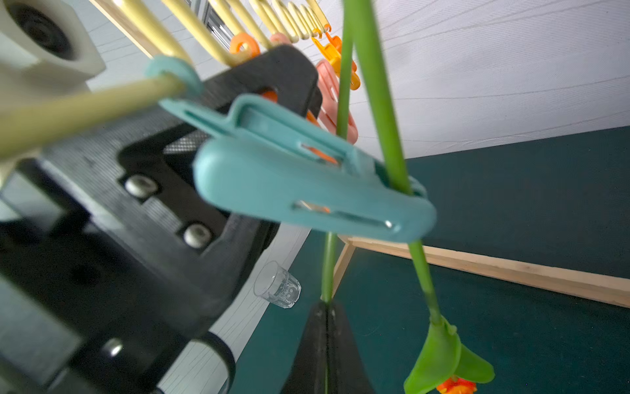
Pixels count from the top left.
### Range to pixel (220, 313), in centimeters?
6.7 cm

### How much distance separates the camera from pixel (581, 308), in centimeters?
24.4 cm

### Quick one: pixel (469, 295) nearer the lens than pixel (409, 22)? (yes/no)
yes

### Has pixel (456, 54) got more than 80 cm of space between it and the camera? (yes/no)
no

